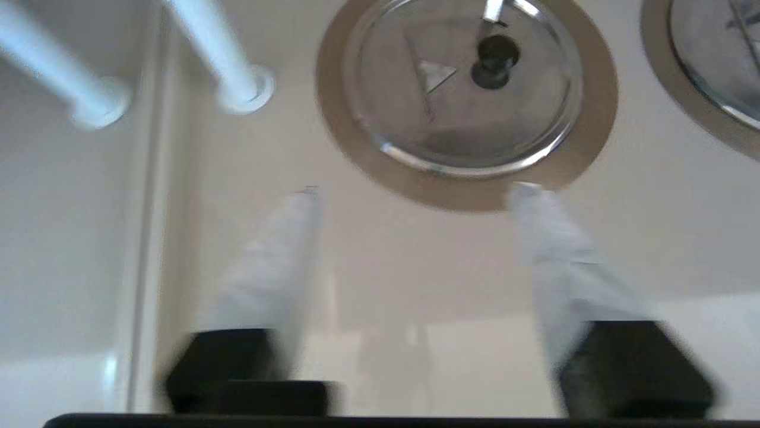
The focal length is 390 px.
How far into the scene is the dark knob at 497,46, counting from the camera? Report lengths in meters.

0.392 meters

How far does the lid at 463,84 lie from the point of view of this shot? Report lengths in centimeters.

39.8 centimeters

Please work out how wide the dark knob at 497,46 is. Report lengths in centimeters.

3.4 centimeters

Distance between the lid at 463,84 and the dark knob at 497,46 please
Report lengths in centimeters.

5.0 centimeters

